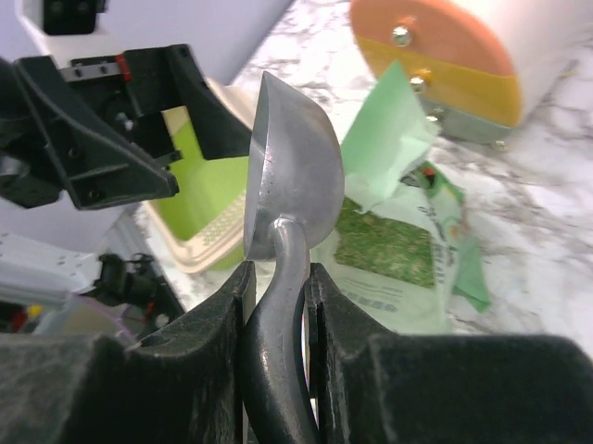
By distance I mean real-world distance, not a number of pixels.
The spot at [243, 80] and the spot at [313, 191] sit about 81 cm from each other.
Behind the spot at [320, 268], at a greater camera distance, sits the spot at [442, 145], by 40 cm.
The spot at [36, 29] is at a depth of 26 cm.
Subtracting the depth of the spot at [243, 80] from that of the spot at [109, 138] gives -65 cm.
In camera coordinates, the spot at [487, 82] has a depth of 36 cm.
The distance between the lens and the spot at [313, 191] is 15 cm.
